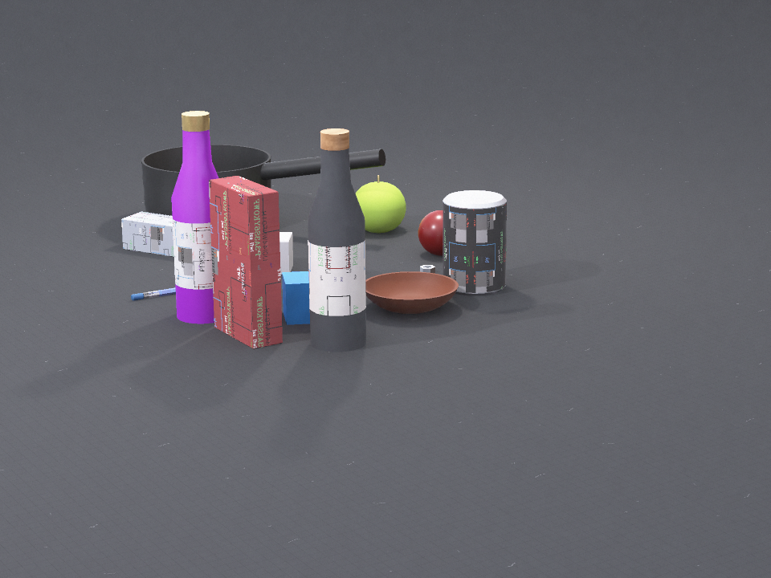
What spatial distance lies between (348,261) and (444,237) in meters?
0.243

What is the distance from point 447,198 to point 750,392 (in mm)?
470

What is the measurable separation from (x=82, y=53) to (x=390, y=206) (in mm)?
1626

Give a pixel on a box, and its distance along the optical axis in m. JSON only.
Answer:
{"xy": [246, 261], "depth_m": 1.876}

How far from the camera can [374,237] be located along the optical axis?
91.52 inches

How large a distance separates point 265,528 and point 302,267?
0.764 m

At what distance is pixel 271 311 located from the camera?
189.7 centimetres

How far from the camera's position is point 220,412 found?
1717 mm

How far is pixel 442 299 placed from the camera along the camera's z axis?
198.7cm

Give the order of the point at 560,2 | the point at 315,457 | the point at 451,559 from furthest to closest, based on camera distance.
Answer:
the point at 560,2, the point at 315,457, the point at 451,559

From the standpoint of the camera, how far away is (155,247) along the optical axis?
88.69 inches

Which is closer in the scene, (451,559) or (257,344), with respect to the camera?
(451,559)

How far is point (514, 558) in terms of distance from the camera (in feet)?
4.602

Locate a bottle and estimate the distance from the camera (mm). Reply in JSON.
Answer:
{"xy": [193, 222], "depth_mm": 1948}

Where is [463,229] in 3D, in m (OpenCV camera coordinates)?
(0.090, -0.068, 2.048)

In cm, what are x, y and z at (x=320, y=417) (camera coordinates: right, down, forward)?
(-6.2, 12.2, 170.2)

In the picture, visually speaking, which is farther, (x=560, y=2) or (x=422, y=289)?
(x=560, y=2)

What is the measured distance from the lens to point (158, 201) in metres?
2.304

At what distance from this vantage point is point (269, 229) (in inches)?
73.65
